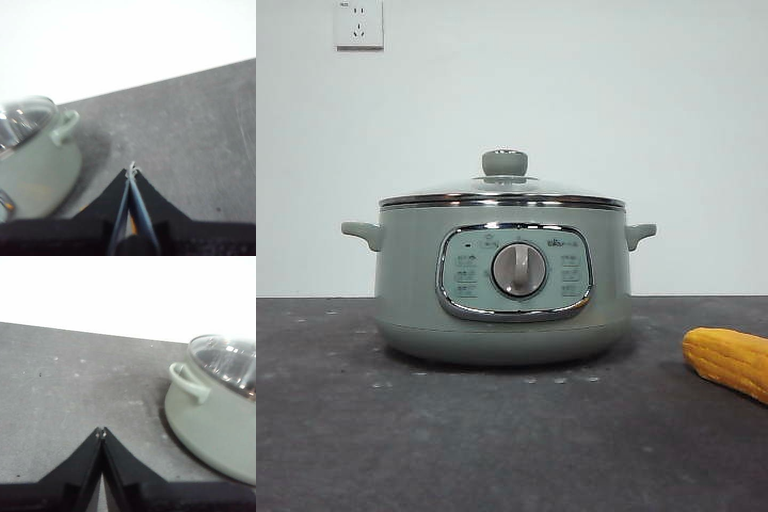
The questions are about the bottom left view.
[request] Would the gripper have to move left or right to meet the pot seen at (x=219, y=418)?
[reply] right
[request] How much more forward travel do the fingers need to be level with the pot seen at (x=219, y=418)? I need it in m. Roughly is fine. Digits only.
[reply] 0.17
